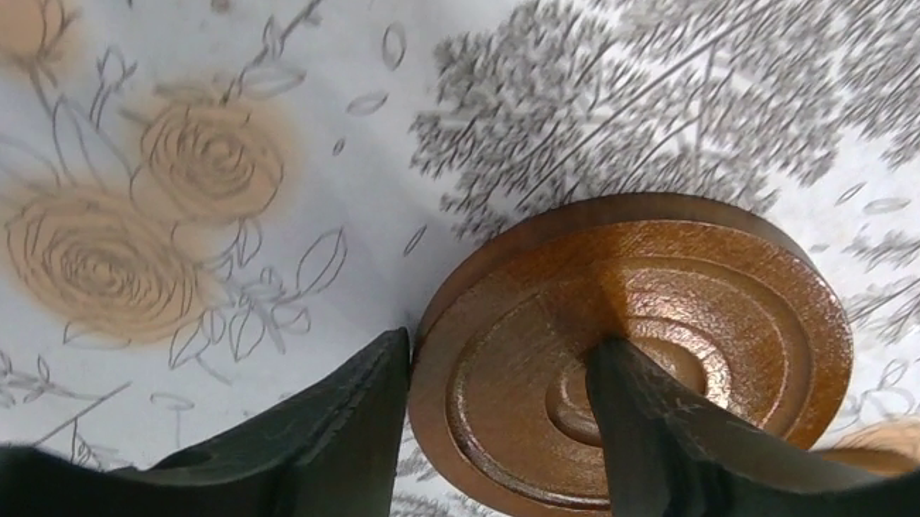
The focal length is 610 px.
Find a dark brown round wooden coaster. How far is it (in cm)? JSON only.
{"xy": [660, 269], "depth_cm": 13.1}
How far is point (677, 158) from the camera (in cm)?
12.4
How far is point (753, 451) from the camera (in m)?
0.077
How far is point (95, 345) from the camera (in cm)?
14.9
